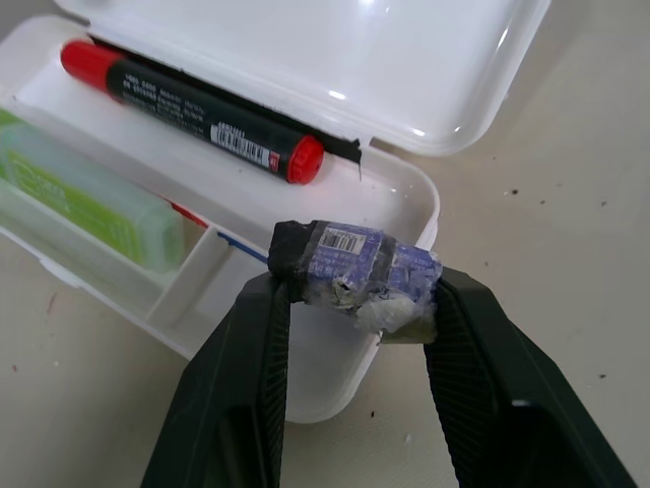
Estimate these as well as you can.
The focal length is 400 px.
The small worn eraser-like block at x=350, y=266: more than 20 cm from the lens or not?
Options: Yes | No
No
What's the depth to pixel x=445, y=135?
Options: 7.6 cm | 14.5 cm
14.5 cm
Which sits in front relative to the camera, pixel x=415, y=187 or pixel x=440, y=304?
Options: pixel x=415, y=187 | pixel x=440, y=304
pixel x=440, y=304
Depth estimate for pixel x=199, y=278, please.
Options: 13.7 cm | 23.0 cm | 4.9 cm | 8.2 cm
13.7 cm
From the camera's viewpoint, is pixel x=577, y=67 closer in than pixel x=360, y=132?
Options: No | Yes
No
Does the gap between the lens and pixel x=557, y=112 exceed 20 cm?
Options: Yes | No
No
